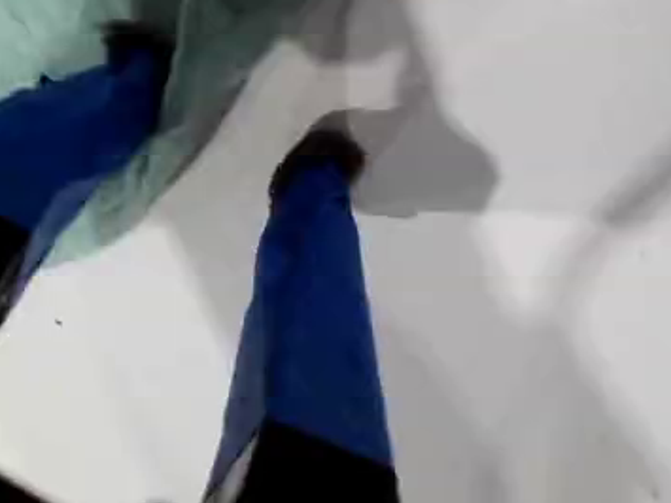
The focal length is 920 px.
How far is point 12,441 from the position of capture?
0.22 m

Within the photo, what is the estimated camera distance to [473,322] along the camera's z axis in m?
0.15

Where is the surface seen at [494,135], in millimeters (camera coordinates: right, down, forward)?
(23, -17, 134)

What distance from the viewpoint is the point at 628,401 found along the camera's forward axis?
150mm

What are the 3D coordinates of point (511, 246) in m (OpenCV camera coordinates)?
(0.027, -0.001, 0.143)

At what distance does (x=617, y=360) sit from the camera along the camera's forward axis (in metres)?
0.15

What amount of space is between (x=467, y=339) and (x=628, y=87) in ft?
0.17

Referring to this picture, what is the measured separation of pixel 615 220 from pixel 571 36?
28 mm

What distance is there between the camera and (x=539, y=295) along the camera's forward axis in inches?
5.74

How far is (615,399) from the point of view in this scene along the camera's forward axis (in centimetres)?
15.1

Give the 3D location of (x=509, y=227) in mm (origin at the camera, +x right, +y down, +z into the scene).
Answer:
(26, -4, 141)

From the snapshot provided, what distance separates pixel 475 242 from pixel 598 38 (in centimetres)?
3.7

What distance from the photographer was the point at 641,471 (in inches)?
6.16

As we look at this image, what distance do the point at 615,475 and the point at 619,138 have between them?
6.1cm

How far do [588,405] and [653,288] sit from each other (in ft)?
0.08

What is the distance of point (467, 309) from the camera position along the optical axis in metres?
0.15

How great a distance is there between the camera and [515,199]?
0.14m

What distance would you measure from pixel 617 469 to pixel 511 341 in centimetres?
2.9
